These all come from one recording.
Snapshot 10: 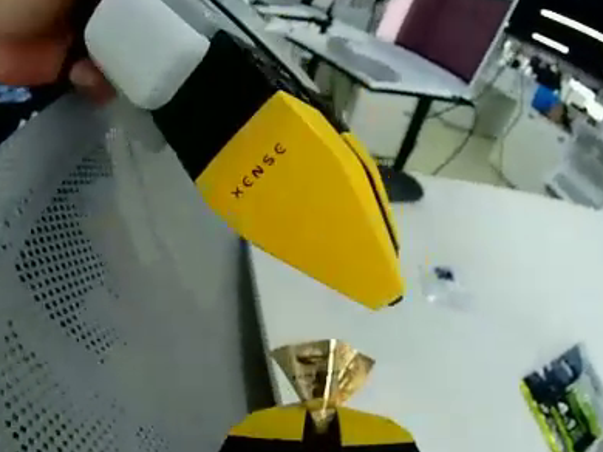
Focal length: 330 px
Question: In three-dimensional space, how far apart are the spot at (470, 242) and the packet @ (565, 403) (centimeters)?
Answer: 24.9 cm or so.

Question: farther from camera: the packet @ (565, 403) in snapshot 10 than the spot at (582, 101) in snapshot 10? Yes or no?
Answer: No

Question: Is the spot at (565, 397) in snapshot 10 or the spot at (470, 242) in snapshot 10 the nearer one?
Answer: The spot at (565, 397) in snapshot 10 is closer.

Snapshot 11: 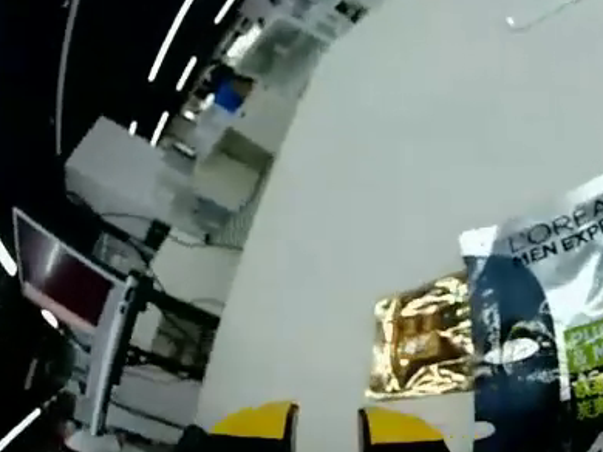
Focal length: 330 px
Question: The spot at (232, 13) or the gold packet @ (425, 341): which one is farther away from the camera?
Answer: My answer is the spot at (232, 13).

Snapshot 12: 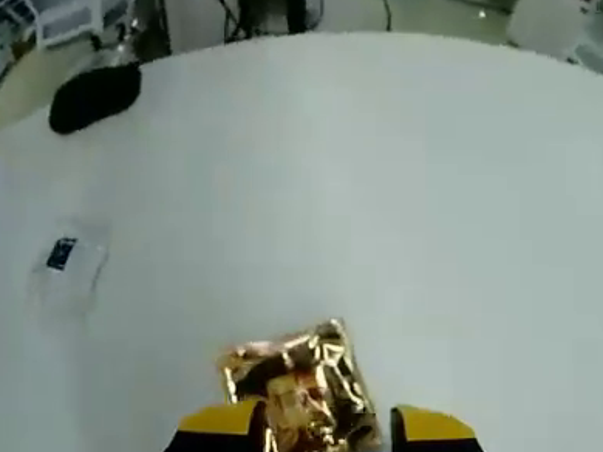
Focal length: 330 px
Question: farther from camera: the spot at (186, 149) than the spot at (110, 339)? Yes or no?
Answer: Yes

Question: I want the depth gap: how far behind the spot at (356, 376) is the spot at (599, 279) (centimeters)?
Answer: The spot at (599, 279) is farther by 2.6 cm.

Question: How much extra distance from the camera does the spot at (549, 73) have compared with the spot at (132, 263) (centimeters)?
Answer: Estimated 15.2 cm.

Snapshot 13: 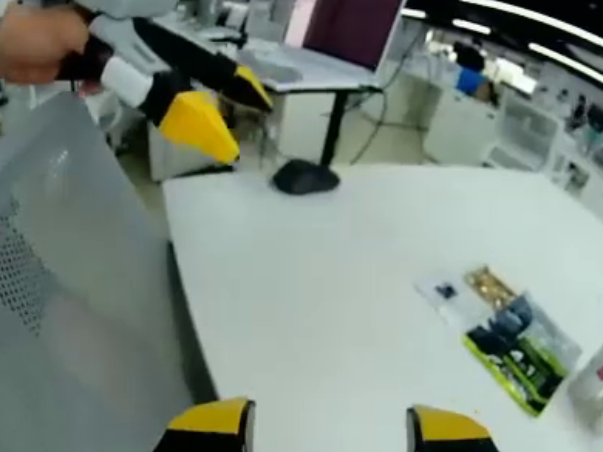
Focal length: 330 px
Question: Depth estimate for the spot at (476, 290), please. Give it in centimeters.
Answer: It's about 34.9 cm away.

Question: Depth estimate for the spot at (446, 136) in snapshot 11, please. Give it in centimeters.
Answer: The camera is 22.5 cm from the spot at (446, 136) in snapshot 11.

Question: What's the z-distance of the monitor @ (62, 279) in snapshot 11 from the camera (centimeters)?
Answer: It's about 48.0 cm away.

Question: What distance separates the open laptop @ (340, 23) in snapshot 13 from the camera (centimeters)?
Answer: 63.9 cm, roughly.

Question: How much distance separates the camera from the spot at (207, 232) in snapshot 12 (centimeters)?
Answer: About 18.1 cm.

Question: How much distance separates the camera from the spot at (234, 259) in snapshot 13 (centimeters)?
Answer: Close to 33.0 cm.

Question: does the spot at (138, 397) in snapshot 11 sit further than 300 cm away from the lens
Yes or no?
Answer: No

